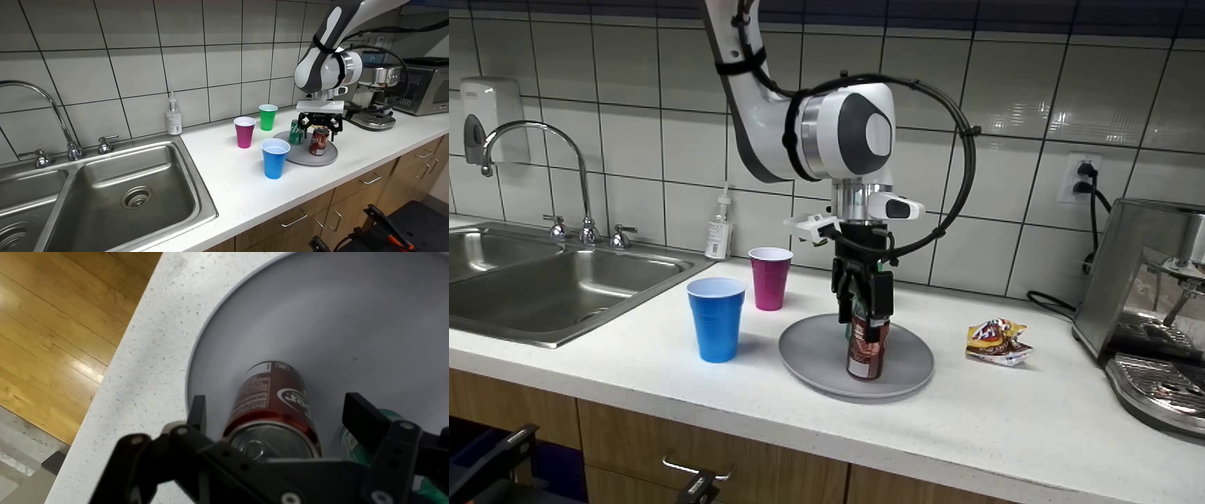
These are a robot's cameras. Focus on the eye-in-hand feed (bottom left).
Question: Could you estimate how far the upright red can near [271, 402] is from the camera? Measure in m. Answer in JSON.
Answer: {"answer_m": 0.147}

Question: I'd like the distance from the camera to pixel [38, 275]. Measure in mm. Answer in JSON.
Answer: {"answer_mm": 1118}

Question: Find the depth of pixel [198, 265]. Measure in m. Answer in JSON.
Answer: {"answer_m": 0.208}

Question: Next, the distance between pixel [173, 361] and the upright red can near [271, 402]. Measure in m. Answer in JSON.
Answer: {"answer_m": 0.124}

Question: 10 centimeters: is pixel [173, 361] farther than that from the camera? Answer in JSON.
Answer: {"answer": true}

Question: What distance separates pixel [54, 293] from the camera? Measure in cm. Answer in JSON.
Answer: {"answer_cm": 113.9}

